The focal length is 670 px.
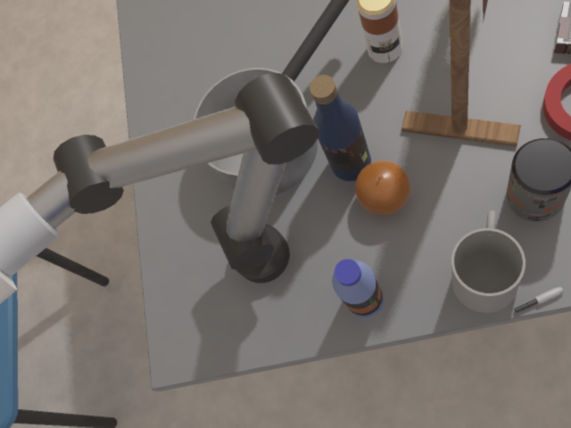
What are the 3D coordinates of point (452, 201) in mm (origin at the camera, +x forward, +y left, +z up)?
(945, -232, 17)

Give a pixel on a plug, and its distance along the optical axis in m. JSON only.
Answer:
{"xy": [541, 299], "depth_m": 0.867}

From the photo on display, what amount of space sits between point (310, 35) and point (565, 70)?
1.164 feet

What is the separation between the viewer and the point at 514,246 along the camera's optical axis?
32.03 inches

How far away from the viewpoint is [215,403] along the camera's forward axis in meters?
1.659

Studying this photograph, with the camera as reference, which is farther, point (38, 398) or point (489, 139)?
point (38, 398)

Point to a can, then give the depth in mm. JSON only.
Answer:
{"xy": [381, 28], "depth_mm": 950}

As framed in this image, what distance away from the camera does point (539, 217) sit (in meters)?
0.889

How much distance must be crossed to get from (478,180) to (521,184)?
0.126 meters

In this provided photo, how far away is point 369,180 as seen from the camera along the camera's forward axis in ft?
2.990

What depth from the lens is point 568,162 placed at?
0.814 metres

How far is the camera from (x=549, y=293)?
0.867 m

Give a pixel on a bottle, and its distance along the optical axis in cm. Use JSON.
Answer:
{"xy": [339, 130], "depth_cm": 84.8}

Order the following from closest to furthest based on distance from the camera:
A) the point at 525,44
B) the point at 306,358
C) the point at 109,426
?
1. the point at 306,358
2. the point at 525,44
3. the point at 109,426

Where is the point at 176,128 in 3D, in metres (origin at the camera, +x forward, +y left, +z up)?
(0.703, 0.116, 0.090)

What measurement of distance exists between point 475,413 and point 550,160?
2.849ft

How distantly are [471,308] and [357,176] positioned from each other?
0.243 meters

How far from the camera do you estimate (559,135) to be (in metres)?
0.939

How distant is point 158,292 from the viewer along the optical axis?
3.302 feet

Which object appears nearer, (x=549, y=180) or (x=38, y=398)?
(x=549, y=180)
